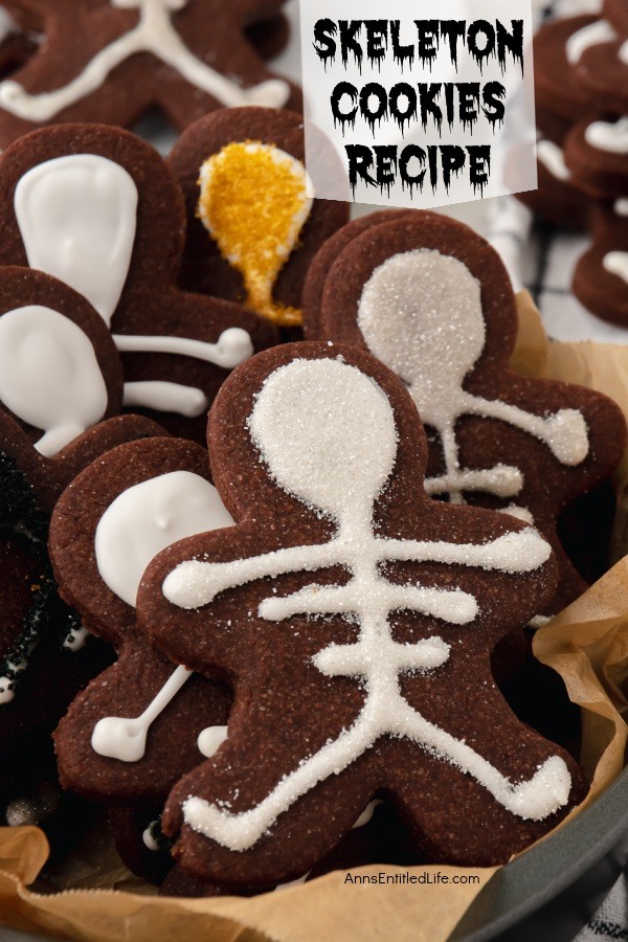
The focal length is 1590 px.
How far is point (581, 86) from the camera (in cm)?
43.9
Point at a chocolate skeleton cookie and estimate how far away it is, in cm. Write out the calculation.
Location: (346, 631)
Endpoints: (296, 346), (430, 853)
Apparent size = sqrt((430 - 296)^2 + (853 - 346)^2) = 524 px
True size: about 9.2 cm
Distance from the camera = focal length * true size / apparent size = 1590 * 9.2 / 524 = 27.9 cm
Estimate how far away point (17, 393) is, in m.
0.308
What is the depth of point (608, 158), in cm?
43.3
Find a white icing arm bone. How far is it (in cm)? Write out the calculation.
Location: (196, 349)
Endpoints: (114, 342), (253, 350)
Apparent size = sqrt((253 - 114)^2 + (350 - 342)^2) = 139 px
True size: about 2.9 cm
Distance from the camera = focal length * true size / apparent size = 1590 * 2.9 / 139 = 33.2 cm
